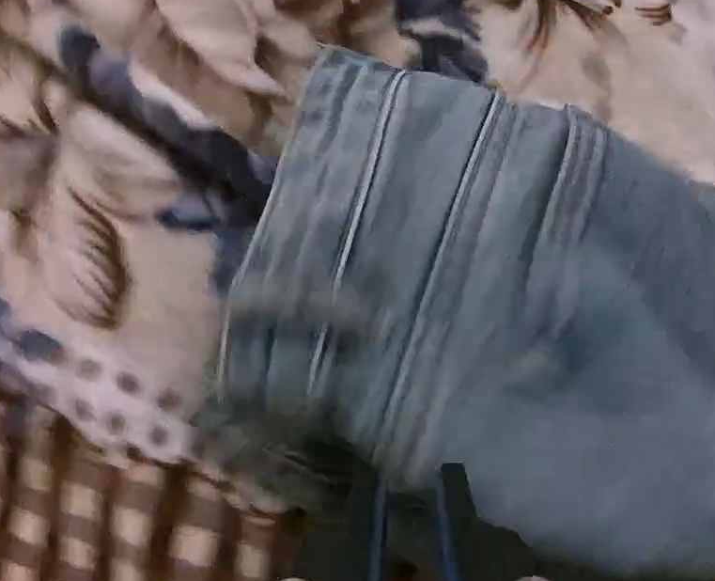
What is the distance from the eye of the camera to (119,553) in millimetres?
248

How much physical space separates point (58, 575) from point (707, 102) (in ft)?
1.328

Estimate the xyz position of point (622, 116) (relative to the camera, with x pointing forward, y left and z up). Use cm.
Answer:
(23.3, -11.7, 8.0)

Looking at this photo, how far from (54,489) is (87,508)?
0.070 ft

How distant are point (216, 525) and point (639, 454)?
0.196 meters

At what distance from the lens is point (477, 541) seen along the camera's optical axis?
0.280ft

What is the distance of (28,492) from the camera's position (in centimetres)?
25.2

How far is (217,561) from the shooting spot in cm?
24.9

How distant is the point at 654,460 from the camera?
0.435ft

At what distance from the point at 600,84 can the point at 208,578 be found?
0.295m

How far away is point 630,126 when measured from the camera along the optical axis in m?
0.232

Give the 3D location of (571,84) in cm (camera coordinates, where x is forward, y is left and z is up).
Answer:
(23.4, -9.3, 9.3)

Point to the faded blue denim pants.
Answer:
(529, 291)

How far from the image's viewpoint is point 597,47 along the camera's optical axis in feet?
0.773

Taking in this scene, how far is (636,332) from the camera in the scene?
0.462ft
